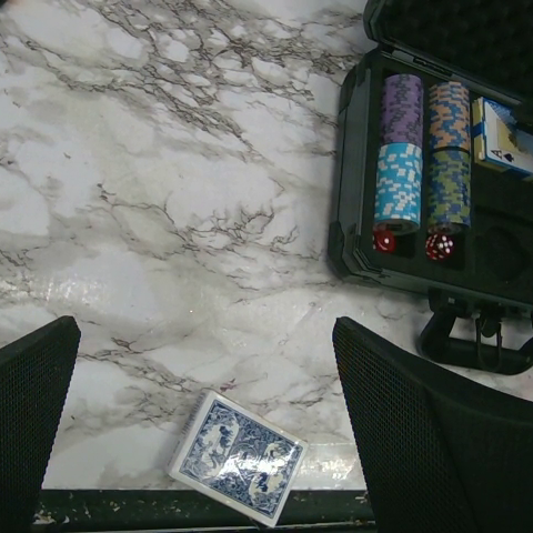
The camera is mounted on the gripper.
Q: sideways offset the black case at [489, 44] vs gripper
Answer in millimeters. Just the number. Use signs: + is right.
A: +264
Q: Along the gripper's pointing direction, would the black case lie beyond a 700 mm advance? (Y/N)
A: N.
